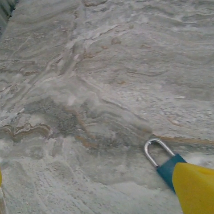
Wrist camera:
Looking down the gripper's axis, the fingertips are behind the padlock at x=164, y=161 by five centimetres.
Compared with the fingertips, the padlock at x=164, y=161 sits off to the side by seven centimetres to the right.
